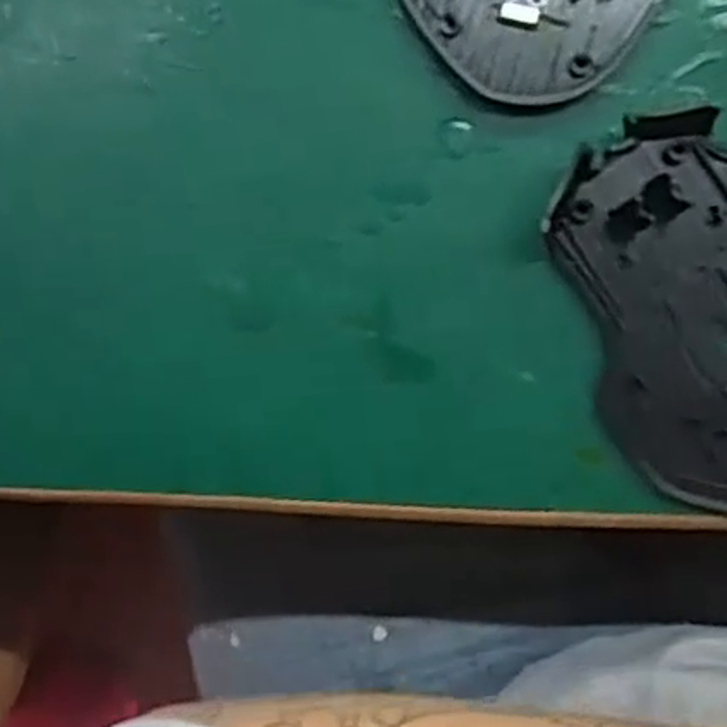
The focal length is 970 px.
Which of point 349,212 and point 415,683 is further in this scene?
point 415,683

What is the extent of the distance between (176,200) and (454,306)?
0.09 m

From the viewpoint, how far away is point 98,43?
0.928 feet

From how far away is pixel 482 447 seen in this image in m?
0.29

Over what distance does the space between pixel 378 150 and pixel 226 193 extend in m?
0.05

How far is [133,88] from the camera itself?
0.28 metres

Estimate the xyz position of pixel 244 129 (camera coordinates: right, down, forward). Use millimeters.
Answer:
(-36, -70, 287)

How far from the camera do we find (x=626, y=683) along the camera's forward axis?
35.3 cm

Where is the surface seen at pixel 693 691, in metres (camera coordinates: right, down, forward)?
(0.108, 0.109, 0.350)

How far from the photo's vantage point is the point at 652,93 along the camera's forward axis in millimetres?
287

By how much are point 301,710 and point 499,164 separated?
0.18m

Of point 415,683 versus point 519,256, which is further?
point 415,683

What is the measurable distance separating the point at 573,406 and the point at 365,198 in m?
0.08

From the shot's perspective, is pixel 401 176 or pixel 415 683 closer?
pixel 401 176

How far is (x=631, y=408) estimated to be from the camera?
11.37 inches

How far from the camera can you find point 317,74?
28.7cm

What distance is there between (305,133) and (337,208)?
25mm

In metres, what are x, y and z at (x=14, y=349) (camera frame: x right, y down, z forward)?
(-0.106, -0.004, 0.284)

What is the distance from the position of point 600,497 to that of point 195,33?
180 mm

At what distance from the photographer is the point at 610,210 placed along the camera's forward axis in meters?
0.28

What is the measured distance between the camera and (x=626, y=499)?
0.951 ft
